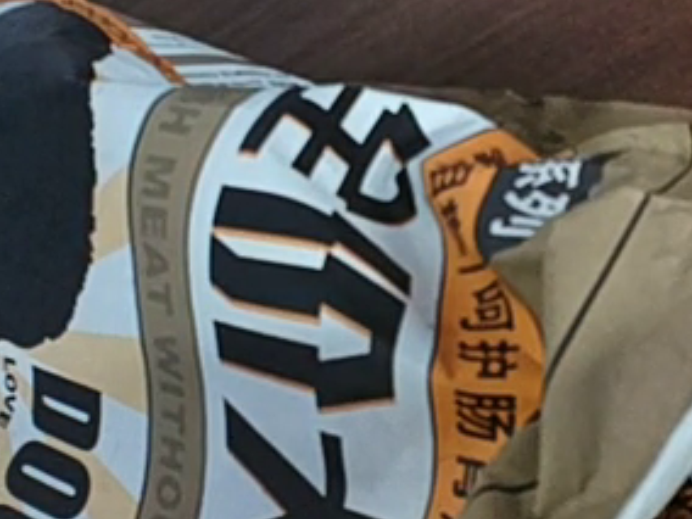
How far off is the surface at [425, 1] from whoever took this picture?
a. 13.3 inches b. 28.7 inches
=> a. 13.3 inches
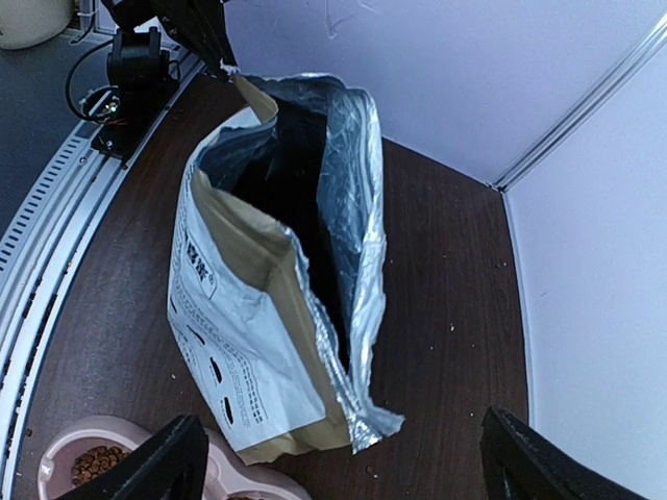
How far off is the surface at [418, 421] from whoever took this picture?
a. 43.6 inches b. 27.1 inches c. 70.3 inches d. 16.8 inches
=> d. 16.8 inches
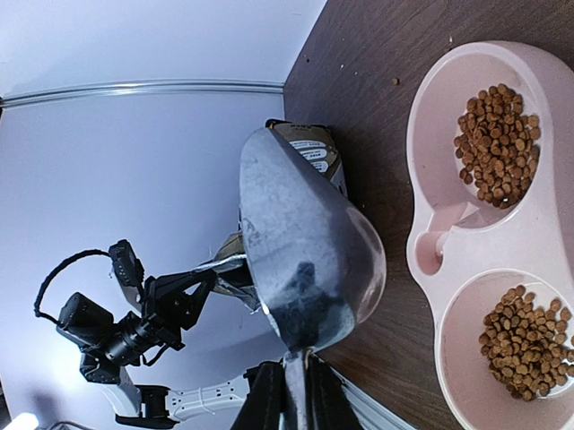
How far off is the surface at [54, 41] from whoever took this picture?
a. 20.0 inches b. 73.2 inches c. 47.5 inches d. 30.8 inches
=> a. 20.0 inches
